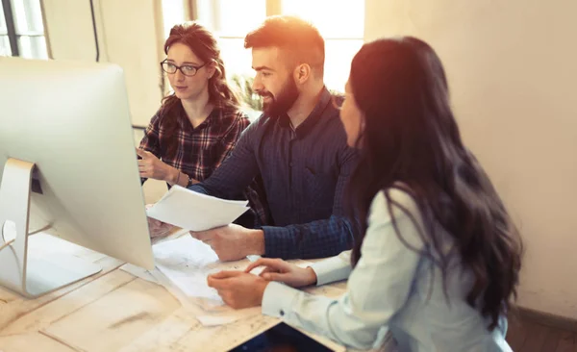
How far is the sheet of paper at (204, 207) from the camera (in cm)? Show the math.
Edge pixels: (146, 212), (249, 208)
Physical span ≈ 20.9 cm
Span in pixels = sqrt((249 - 146)^2 + (212 - 208)^2) = 103 px
Focal length ≈ 480 px
Depth = focal length * physical span / span in pixels = 480 * 20.9 / 103 = 97.4 cm
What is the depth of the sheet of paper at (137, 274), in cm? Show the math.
Edge pixels: (118, 268), (161, 284)
Physical span ≈ 9.6 cm
Span in pixels = sqrt((161 - 118)^2 + (284 - 268)^2) = 46 px
Depth = focal length * physical span / span in pixels = 480 * 9.6 / 46 = 100.2 cm
